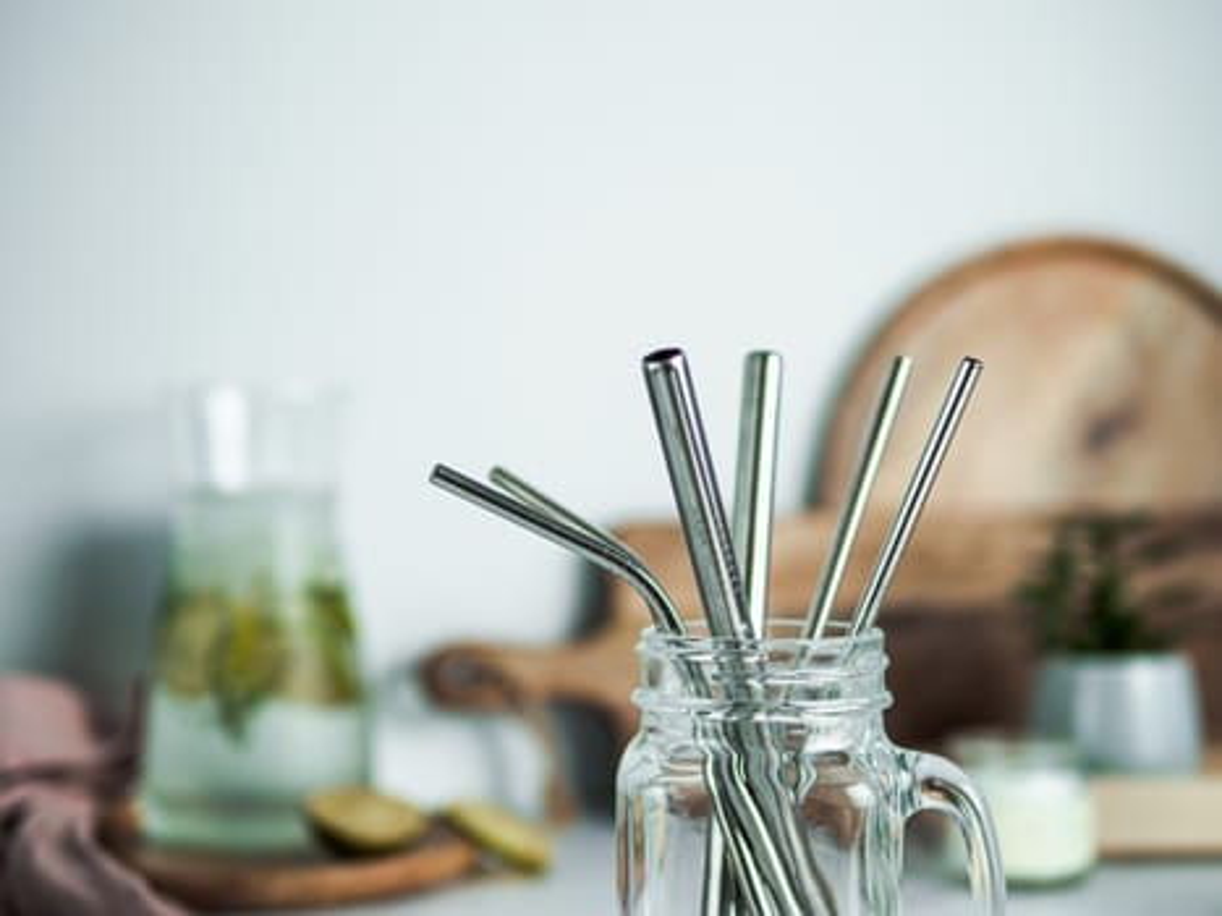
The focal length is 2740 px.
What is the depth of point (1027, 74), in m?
1.548
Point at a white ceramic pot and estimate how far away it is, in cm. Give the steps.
Pixel: (1123, 710)
Edges: (1037, 689), (1202, 728)
Apparent size = sqrt((1202 - 1037)^2 + (728 - 689)^2) = 170 px
Real size ≈ 8.6 cm
Distance = focal length * real size / apparent size = 2740 * 8.6 / 170 = 138.6 cm
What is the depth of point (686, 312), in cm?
151.1
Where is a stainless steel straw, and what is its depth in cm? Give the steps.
Pixel: (697, 493)
Edges: (660, 352), (733, 637)
Apparent size = sqrt((733 - 660)^2 + (637 - 352)^2) = 294 px
Real size ≈ 9.3 cm
Distance = focal length * real size / apparent size = 2740 * 9.3 / 294 = 86.7 cm
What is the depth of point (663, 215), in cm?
151.4
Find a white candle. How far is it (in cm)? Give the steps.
Pixel: (1034, 807)
Edges: (995, 736), (1076, 878)
Apparent size = sqrt((1076 - 995)^2 + (878 - 736)^2) = 163 px
Real size ≈ 7.7 cm
Distance = focal length * real size / apparent size = 2740 * 7.7 / 163 = 129.4 cm
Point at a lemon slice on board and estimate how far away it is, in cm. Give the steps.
Pixel: (365, 820)
Edges: (307, 810), (427, 828)
Apparent size = sqrt((427 - 307)^2 + (828 - 810)^2) = 121 px
Real size ≈ 5.8 cm
Distance = focal length * real size / apparent size = 2740 * 5.8 / 121 = 131.3 cm
